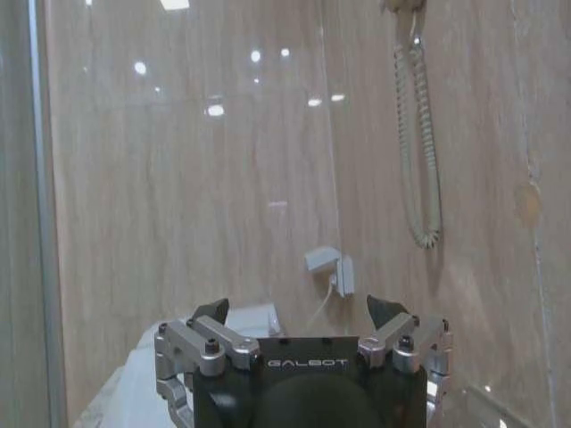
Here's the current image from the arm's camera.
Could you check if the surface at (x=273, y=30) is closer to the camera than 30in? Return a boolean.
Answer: False
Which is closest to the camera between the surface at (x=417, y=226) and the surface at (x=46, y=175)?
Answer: surface at (x=417, y=226)
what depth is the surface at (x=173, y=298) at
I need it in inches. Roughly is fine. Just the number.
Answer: 41
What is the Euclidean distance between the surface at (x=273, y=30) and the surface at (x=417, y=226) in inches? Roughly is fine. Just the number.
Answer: 35
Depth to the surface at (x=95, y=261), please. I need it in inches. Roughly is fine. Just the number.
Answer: 40
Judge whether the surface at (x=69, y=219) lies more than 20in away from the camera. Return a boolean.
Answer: True
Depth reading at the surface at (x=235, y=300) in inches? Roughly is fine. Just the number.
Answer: 41
